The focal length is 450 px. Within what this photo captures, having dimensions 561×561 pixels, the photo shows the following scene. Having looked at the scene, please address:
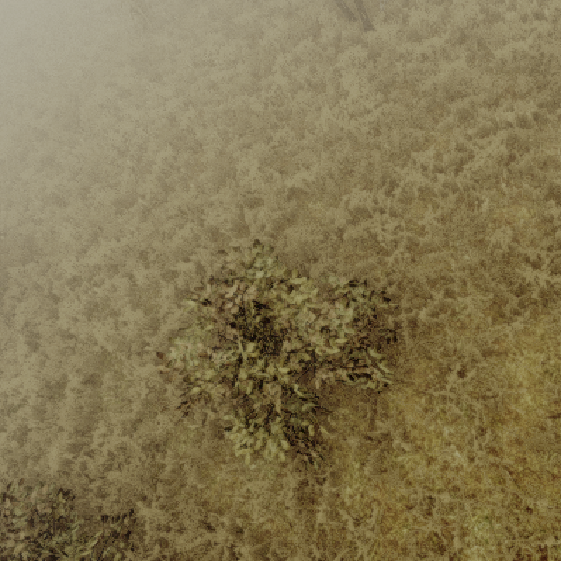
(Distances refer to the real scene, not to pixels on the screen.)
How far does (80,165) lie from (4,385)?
526cm

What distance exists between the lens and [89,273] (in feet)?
30.3

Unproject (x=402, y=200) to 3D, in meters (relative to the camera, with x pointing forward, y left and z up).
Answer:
(6.98, -1.96, 1.31)

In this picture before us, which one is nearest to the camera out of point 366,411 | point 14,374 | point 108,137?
point 366,411

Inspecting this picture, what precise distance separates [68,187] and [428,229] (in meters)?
8.36

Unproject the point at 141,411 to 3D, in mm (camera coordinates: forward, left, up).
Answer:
(7413, 2139, -1960)

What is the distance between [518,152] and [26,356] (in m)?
9.50

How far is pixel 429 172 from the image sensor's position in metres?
6.72

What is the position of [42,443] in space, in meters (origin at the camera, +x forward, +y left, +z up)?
(7.63, 3.70, -2.48)

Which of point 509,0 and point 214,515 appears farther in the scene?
point 509,0

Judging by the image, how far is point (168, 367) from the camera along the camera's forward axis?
4.63 m

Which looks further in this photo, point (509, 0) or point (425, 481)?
point (509, 0)

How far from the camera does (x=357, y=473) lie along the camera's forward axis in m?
5.76

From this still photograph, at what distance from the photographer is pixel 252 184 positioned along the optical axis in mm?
7814

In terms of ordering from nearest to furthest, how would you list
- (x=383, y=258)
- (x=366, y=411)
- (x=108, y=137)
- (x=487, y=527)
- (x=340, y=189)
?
(x=487, y=527), (x=366, y=411), (x=383, y=258), (x=340, y=189), (x=108, y=137)

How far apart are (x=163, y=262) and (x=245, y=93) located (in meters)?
4.04

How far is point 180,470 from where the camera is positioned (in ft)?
21.3

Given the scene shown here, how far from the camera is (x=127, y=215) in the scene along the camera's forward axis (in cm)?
923

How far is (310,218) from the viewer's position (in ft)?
25.0

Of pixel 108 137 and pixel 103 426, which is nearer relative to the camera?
pixel 103 426

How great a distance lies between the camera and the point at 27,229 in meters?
11.1

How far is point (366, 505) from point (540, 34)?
300 inches

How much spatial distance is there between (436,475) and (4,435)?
647 cm
